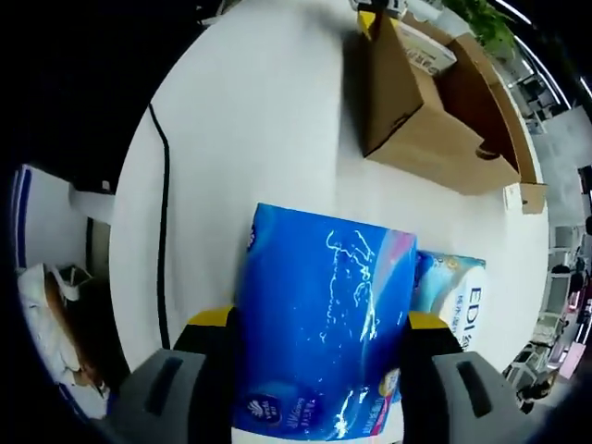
**How far is the blue tissue pack located at (x=318, y=341) from where the picture was taken in cm? Digits only.**
7.5

**How far from the camera would you say the surface at (x=453, y=178) is in cm? Digits only.**
16.4

**What distance is the surface at (x=271, y=320) from the camera at in cm? Digits only.**
7.9

**Pick the nearer of the surface at (x=377, y=336) and the surface at (x=191, y=148).**
surface at (x=377, y=336)

**From this vantage point, how far off is the surface at (x=266, y=119) in cm? Digits only.**
16.7

**Along the optical axis, what's the offset from the surface at (x=238, y=324) to the surface at (x=217, y=225) in cm? Digits only.**
6.6

**Distance of the blue tissue pack located at (x=318, y=341) relative to the surface at (x=217, y=225) in cm? Digits only.**
12.3

